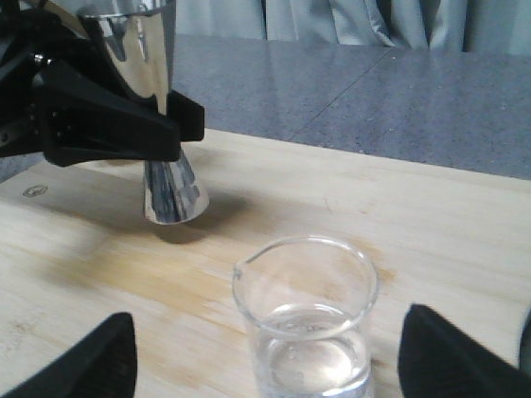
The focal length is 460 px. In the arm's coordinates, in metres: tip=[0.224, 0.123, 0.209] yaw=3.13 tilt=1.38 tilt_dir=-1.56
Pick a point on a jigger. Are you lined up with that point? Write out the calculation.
Jigger: at (132, 33)
Where the gripper would land if lowered vertically: below the image
Error right in the image ≈ -0.055 m
Error up in the image ≈ 0.144 m
Image right, in the arm's axes = (cos(yaw), sin(yaw)) = (cos(3.13), sin(3.13)) = (-1.000, 0.012)
Image up, in the arm's axes = (-sin(yaw), cos(yaw)) = (-0.012, -1.000)
Move = error right * image right + error up * image up = -0.055 * (-1.000, 0.012) + 0.144 * (-0.012, -1.000) = (0.053, -0.145) m
New position = tip + move = (0.224, 0.123) + (0.053, -0.145) = (0.277, -0.022) m
Distance to move = sqrt(0.053^2 + (-0.145)^2) = 0.154 m
Lined up (within 0.02 m)? 0.154 >= 0.02, so no
